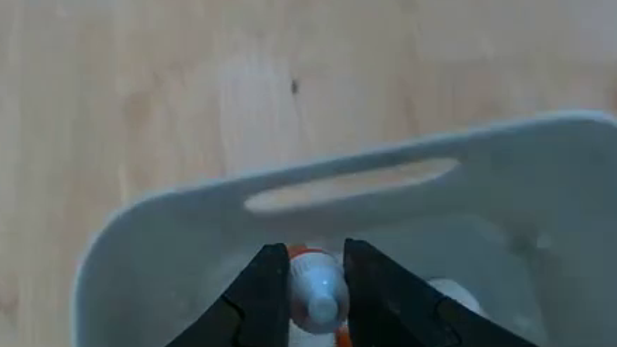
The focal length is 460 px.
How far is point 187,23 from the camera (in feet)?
0.67

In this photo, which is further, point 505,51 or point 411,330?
point 505,51

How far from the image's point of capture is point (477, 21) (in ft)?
0.64

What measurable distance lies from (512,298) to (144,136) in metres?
0.15

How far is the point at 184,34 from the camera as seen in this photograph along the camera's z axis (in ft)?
0.67

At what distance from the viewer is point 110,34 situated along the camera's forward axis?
0.674ft

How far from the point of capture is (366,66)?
0.633 feet

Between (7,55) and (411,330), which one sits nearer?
(411,330)

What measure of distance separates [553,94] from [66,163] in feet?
0.66

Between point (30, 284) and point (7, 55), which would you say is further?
point (7, 55)

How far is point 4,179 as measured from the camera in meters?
0.19

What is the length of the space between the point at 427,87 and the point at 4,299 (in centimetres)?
19.4

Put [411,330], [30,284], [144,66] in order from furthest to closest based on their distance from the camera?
[144,66] → [30,284] → [411,330]

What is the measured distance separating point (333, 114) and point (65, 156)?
0.386ft

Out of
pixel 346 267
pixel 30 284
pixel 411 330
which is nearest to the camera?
pixel 411 330

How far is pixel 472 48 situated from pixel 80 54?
0.17 meters

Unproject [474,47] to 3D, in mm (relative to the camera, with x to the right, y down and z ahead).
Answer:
(67, -52, 192)

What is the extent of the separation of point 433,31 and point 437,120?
0.130 feet

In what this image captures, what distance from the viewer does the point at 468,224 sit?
14.9 cm

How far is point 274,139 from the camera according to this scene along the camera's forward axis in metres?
0.19

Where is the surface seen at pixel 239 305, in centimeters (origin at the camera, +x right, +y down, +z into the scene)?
(-1.1, 2.1, 7.2)

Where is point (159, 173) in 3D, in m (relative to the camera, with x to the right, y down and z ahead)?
(-0.063, 0.000, 0.186)

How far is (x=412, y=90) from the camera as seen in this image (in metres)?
0.19
